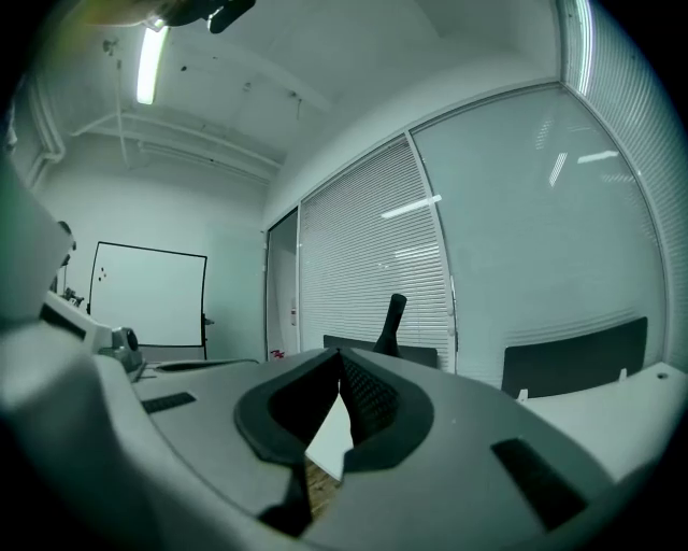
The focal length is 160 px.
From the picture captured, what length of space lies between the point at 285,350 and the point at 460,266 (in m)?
2.385

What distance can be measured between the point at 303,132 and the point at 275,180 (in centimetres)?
84.9

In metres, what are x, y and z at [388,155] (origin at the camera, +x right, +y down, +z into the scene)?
(0.317, -0.848, 1.014)

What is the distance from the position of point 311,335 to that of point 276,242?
1530 mm

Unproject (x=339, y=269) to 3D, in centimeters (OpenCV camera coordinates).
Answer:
(-4.4, -1.7, 120.9)

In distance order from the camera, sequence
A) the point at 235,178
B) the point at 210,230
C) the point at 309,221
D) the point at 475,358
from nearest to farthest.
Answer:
the point at 475,358, the point at 309,221, the point at 210,230, the point at 235,178

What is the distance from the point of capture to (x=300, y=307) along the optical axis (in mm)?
1471

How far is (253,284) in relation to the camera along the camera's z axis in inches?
80.19

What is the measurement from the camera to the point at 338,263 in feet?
4.020

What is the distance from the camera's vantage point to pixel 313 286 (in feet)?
4.539

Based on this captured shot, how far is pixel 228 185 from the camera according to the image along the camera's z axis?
6.590ft

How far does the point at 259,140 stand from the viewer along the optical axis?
6.236 ft

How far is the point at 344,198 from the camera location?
1257 mm

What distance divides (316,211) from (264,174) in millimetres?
1733

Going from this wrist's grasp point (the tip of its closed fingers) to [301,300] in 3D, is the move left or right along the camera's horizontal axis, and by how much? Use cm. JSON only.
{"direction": "left", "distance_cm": 40.0}

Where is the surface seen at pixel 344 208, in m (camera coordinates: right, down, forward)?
(-0.004, -0.508, 1.244)

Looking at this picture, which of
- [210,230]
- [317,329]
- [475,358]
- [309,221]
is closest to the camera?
[475,358]

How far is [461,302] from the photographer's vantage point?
2.183ft

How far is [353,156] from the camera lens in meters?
1.213

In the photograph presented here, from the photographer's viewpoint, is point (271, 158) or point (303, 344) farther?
point (271, 158)

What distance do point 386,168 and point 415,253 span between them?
662 millimetres

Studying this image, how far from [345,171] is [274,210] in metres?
1.297

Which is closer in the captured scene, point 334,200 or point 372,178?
point 372,178

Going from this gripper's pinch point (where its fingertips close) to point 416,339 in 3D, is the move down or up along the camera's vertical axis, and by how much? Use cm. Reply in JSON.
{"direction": "down", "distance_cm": 30.7}

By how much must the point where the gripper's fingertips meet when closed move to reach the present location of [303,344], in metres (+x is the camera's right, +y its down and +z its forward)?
(-0.374, 0.621, 1.291)

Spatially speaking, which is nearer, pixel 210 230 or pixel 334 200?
pixel 334 200

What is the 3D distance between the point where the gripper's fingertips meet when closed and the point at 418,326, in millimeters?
824
